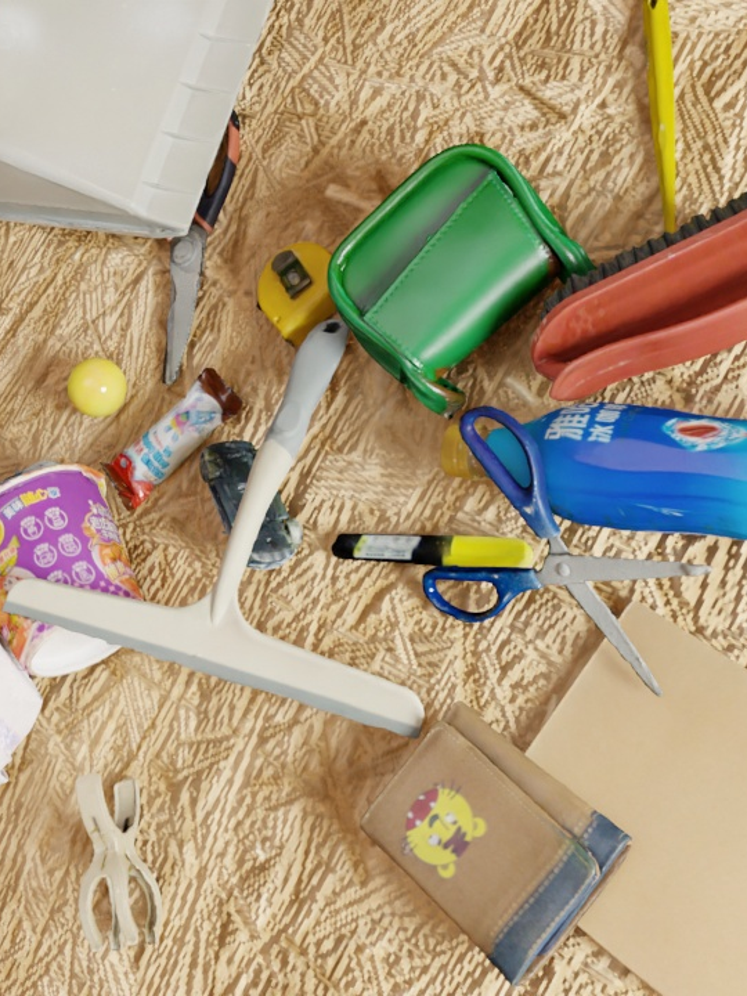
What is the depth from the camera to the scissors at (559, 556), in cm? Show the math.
Edge pixels: (425, 592), (657, 683)
Physical size across the line of sight ≈ 12.6 cm
Size in pixels = √((657 - 425)² + (683 - 592)²) = 249 px
Focal length ≈ 1270 px
Distance from the camera = focal length · physical size / size in pixels = 1270 · 12.6 / 249 = 64.3 cm
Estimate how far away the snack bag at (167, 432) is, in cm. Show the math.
Edge pixels: (117, 490), (227, 385)
Physical size across the line of sight ≈ 9.9 cm
Size in pixels = √((227 - 117)² + (490 - 385)²) = 152 px
Distance from the camera = focal length · physical size / size in pixels = 1270 · 9.9 / 152 = 82.7 cm
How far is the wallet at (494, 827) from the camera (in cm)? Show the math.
Edge pixels: (395, 771), (577, 919)
Physical size across the line of sight ≈ 11.6 cm
Size in pixels = √((577 - 395)² + (919 - 771)²) = 235 px
Distance from the camera = focal length · physical size / size in pixels = 1270 · 11.6 / 235 = 62.7 cm
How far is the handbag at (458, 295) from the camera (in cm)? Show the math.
Edge pixels: (366, 352), (533, 187)
Physical size across the line of sight ≈ 13.5 cm
Size in pixels = √((533 - 366)² + (352 - 187)²) = 235 px
Distance from the camera = focal length · physical size / size in pixels = 1270 · 13.5 / 235 = 73.0 cm
